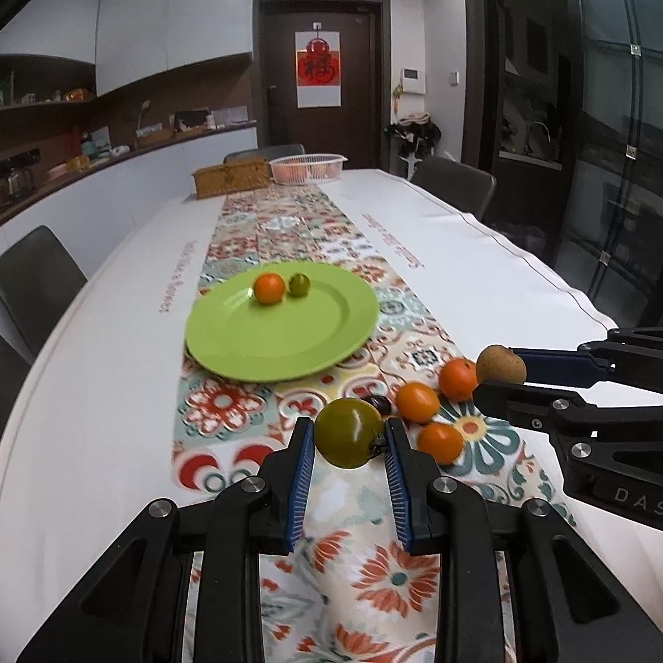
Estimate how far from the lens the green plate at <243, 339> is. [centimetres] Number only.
32.6
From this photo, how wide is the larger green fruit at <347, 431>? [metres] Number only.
0.024
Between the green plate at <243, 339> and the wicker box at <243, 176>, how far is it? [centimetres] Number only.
81.3
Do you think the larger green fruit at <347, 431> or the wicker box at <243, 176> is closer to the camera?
larger green fruit
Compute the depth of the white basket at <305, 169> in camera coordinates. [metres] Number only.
0.903
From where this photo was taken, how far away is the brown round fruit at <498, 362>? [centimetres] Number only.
14.1
